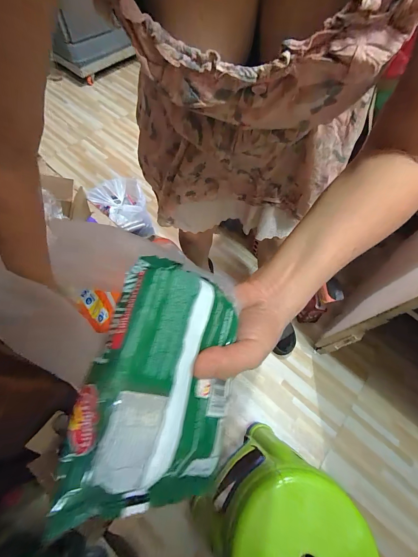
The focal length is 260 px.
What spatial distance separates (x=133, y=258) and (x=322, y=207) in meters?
0.566

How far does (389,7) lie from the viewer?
15.0cm

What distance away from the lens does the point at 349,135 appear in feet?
1.362

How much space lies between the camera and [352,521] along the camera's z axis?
1.666 feet

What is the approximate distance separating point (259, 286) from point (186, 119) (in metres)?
0.260

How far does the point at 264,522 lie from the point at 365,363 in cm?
66.1

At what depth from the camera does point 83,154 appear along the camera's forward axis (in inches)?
49.72

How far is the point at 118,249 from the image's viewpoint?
69.9 cm

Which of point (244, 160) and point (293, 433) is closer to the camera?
point (244, 160)

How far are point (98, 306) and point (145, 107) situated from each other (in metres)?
0.378

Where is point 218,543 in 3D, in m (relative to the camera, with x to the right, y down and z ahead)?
(0.019, 0.547, 0.528)

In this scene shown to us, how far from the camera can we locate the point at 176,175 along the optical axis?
430 mm

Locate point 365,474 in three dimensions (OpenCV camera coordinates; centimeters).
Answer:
(49.8, 62.4, 81.5)

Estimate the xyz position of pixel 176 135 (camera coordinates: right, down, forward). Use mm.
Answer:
(-56, -242, 434)

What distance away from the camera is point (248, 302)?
224 mm

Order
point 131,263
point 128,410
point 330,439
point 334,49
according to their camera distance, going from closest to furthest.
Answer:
point 128,410 → point 334,49 → point 131,263 → point 330,439

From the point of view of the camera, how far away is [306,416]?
2.957 feet

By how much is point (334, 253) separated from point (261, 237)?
391mm

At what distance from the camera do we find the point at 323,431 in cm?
86.7

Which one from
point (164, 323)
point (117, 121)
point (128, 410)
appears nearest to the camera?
point (128, 410)

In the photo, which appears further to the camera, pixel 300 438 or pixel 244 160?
pixel 300 438

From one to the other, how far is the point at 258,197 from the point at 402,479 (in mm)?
1004

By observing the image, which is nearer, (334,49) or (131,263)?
(334,49)
